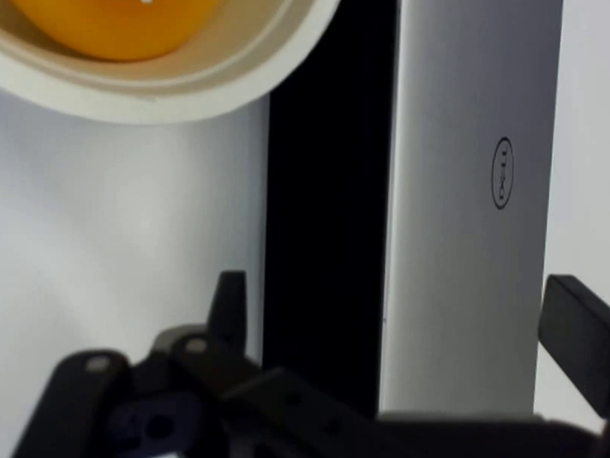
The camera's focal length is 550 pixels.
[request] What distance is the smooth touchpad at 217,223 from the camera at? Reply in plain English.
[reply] I'd need a view that shows the smooth touchpad, and this one doesn't.
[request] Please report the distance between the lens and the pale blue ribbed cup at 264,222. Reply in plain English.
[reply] There isn't a pale blue ribbed cup in this view.
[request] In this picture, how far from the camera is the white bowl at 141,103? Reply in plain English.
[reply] The white bowl at 141,103 sits about 13.7 cm away.
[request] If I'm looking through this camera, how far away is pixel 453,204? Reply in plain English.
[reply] The depth is 23.2 cm.
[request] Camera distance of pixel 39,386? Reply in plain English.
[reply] Pixel 39,386 sits about 18.0 cm away.
